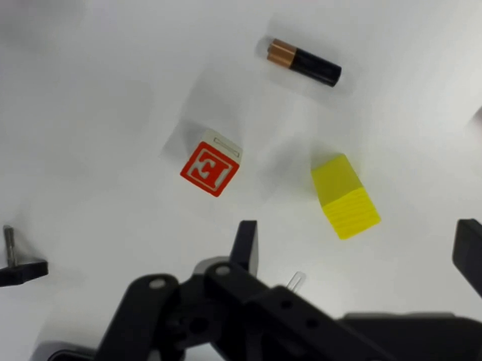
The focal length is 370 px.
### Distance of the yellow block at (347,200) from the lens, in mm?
212 mm

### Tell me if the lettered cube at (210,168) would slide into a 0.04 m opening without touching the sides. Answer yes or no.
yes

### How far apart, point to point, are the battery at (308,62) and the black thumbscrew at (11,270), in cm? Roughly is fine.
25 cm

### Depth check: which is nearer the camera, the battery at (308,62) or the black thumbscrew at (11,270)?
the battery

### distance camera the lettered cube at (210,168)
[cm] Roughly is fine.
23 cm

